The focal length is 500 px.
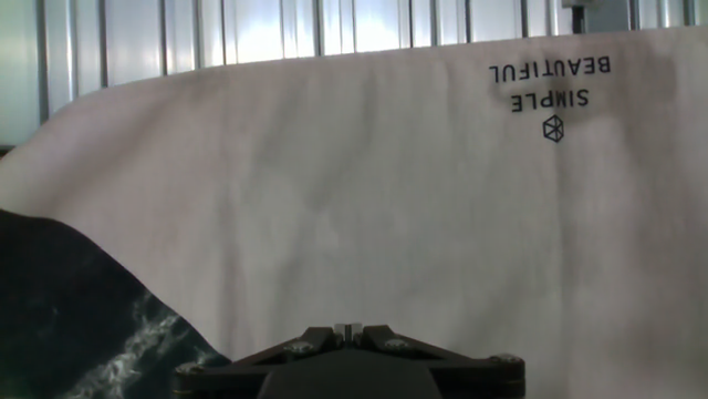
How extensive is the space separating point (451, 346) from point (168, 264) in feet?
0.64

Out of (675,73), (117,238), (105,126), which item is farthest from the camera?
(675,73)

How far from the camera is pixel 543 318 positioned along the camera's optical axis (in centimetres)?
33.9

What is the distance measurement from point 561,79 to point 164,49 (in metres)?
0.27

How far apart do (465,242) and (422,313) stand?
56 millimetres

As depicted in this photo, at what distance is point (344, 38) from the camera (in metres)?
0.34

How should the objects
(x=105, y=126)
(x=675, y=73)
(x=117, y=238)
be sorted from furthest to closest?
(x=675, y=73)
(x=117, y=238)
(x=105, y=126)

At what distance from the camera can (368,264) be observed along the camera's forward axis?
1.097 feet

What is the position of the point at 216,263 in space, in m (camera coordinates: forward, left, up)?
(0.328, 0.092, -0.045)

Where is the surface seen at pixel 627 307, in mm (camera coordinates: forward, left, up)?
(343, -184, -77)

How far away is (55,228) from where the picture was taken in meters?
0.32

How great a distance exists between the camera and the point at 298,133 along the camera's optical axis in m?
0.33

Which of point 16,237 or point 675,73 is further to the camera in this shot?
point 675,73

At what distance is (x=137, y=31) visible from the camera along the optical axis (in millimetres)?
332

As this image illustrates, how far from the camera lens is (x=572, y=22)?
1.137 ft

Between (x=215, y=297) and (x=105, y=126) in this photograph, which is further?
(x=215, y=297)

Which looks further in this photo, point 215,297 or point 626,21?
point 626,21

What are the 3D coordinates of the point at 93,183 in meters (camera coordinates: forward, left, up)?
(0.315, 0.165, 0.007)

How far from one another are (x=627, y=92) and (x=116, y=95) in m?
0.33

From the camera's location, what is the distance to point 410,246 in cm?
33.6

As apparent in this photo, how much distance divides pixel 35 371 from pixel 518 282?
0.32 metres

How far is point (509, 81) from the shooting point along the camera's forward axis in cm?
34.0

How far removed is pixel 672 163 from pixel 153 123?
1.139 ft
